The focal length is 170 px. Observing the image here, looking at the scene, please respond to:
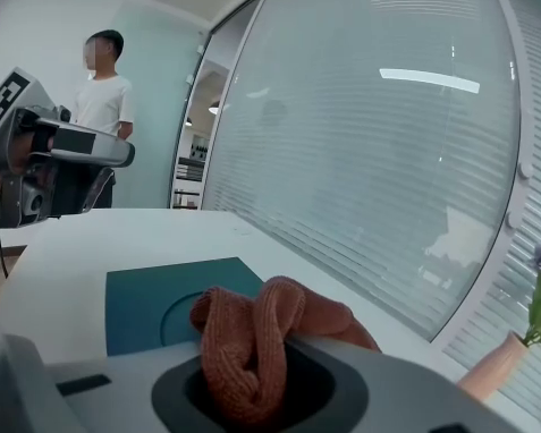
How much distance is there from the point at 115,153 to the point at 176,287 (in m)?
0.152

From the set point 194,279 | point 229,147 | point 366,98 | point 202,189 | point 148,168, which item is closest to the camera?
point 194,279

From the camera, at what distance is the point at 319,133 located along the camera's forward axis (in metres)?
0.475

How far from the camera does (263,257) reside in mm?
417

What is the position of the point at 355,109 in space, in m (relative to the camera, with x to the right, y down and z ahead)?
(0.221, -0.285, 0.398)

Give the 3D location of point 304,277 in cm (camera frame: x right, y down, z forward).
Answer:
(7.9, 13.7, 37.1)

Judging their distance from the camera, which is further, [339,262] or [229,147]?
[229,147]

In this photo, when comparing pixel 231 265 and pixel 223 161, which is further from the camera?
pixel 223 161

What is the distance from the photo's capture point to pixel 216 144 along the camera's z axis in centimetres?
88.8

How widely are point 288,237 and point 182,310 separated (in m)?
0.446

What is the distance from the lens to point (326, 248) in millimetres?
450

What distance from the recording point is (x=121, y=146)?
5.55 inches

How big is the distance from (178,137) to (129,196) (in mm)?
759

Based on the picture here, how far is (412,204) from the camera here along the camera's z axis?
1.013ft

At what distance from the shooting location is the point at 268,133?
0.619m

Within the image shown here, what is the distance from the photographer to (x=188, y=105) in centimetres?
149.7

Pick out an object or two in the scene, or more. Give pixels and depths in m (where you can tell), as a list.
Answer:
- person (104, 103)
- flat teal box (172, 300): 0.120 m
- rust-red cloth (252, 341)

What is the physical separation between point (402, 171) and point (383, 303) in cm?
30.1
